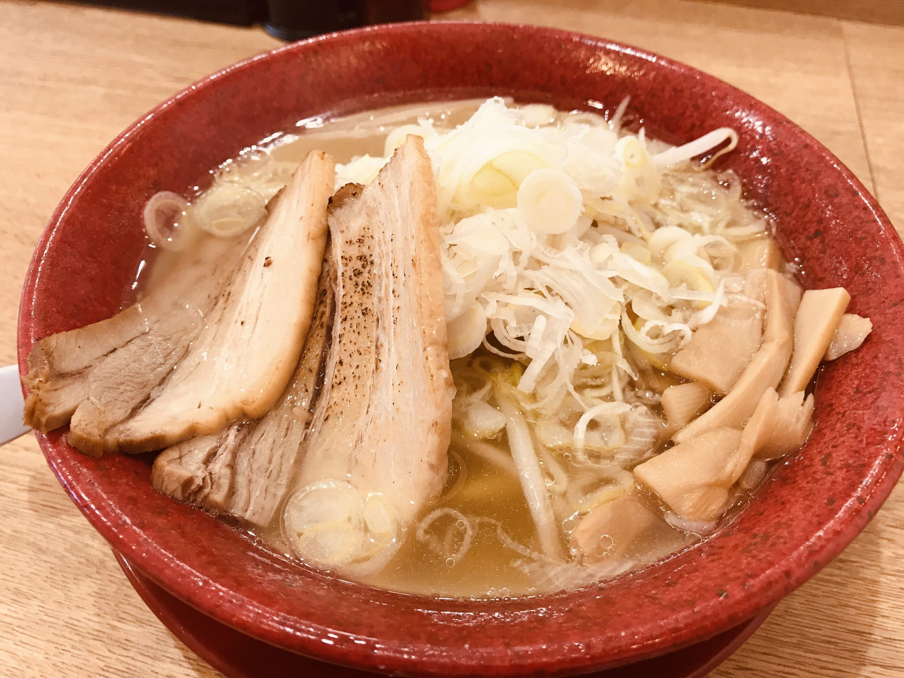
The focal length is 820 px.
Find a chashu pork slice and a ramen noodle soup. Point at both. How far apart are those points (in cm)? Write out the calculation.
Chashu pork slice: pixel (377, 374), depth ~ 17.9 cm
Ramen noodle soup: pixel (456, 344), depth ~ 18.8 cm
Offset across the image ~ 1.8 cm
Depth offset = 18.8 - 17.9 = 0.9 cm
Straight-line distance = sqrt(offset across the image**2 + depth offset**2) = sqrt(1.8**2 + 0.9**2) = 2.0 cm
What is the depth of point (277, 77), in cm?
25.1
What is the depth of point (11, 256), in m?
0.25
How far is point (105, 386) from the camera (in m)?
0.17
